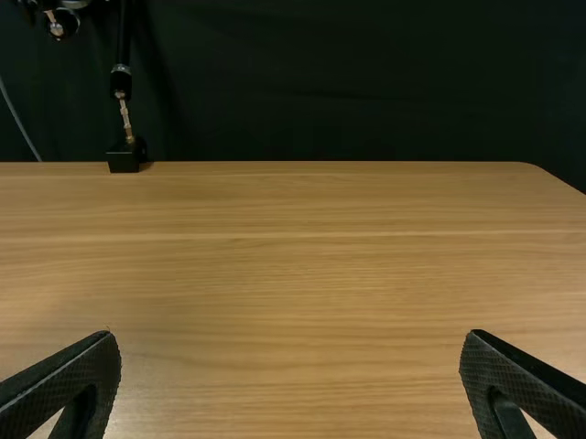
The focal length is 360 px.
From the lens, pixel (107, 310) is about 12 inches away.
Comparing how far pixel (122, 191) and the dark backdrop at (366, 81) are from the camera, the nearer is pixel (122, 191).
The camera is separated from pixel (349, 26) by 24 inches.
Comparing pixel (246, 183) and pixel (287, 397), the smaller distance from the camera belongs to pixel (287, 397).
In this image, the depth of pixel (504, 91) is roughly 26 inches.
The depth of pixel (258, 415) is 9 inches.
